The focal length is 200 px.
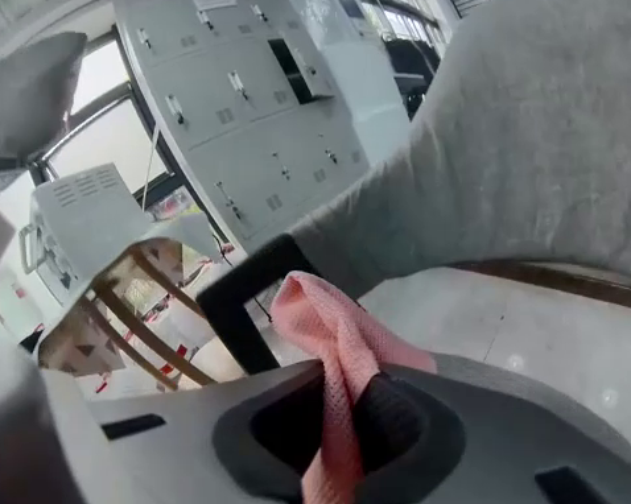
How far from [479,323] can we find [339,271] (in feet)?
2.186

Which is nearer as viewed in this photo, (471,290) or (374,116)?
(471,290)

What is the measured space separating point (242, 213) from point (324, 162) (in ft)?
1.616

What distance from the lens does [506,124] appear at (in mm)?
103

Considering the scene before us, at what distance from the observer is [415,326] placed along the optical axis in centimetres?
67.5

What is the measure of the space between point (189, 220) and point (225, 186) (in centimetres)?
38.5

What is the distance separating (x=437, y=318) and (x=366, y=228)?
672 mm

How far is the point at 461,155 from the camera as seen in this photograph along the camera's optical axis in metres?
0.137

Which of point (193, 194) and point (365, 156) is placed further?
point (193, 194)

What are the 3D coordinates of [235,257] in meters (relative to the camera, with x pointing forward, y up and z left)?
(1.104, -0.031, 0.450)

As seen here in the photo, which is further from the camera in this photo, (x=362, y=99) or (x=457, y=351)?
(x=362, y=99)

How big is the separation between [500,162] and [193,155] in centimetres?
93.2

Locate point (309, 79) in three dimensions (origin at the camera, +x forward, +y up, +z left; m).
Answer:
(0.789, 0.815, 0.052)

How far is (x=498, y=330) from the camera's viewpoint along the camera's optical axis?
0.465 meters

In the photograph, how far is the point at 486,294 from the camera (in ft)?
1.924

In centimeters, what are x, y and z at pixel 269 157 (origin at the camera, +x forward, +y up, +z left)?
(87.0, 42.9, 21.4)

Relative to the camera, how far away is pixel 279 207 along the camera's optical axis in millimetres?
930

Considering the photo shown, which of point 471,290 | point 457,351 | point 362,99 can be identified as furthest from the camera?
point 362,99

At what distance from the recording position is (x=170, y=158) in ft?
3.854

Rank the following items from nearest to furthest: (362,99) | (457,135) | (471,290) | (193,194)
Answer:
(457,135), (471,290), (362,99), (193,194)

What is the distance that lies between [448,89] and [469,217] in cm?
11.9

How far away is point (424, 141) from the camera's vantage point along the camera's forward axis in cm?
14.9

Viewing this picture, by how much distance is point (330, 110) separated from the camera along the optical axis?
97.1 centimetres
